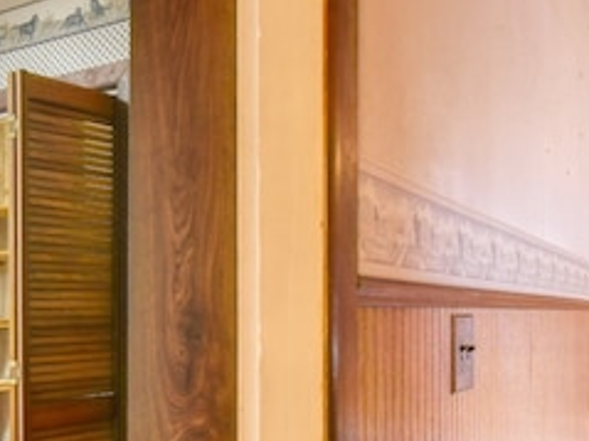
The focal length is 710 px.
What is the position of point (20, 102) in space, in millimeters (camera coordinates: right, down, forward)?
(-909, -387, 2282)

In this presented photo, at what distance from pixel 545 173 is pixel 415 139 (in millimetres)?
1085

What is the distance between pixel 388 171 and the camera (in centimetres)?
98

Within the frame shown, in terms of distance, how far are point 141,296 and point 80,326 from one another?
47.1 inches

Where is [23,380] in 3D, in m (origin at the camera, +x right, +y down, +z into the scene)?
(-0.88, 0.52, 2.17)

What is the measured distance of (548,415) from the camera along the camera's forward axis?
2.01 m

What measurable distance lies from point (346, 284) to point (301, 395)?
14 cm

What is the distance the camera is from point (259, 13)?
87cm

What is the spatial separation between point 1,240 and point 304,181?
13.9 feet

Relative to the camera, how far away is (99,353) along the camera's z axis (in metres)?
2.45

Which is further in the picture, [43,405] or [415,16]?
[43,405]

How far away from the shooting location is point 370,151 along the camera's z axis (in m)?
0.92

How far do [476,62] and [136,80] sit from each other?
0.65m

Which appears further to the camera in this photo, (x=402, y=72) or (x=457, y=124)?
(x=457, y=124)

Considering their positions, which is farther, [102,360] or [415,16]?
[102,360]

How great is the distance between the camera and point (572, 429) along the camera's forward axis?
2390 millimetres

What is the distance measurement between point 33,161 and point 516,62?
1471 millimetres

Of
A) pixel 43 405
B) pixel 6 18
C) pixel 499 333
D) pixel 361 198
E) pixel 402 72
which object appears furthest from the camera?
pixel 6 18

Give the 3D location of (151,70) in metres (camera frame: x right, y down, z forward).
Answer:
(-0.29, -0.29, 1.41)

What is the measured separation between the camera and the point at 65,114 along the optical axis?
2.43 metres

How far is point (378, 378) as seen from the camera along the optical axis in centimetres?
93

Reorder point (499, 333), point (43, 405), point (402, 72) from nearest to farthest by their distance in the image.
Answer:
point (402, 72) → point (499, 333) → point (43, 405)

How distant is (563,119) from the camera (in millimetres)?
2309
